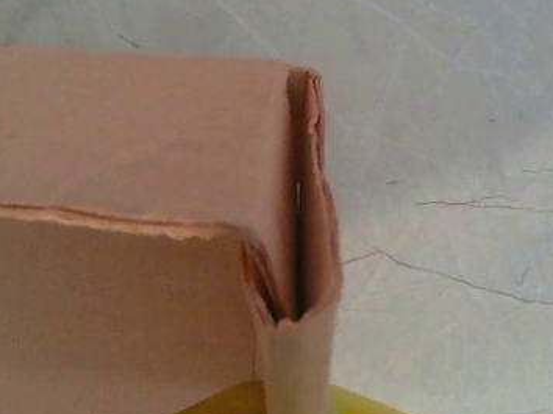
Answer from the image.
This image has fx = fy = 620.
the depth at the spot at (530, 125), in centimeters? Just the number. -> 15.1
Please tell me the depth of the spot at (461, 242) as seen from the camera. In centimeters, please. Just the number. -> 15.5
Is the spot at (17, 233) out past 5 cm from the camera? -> Yes
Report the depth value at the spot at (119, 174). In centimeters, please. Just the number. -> 5.5
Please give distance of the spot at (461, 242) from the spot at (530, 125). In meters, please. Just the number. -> 0.034
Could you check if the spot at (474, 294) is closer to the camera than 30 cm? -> Yes
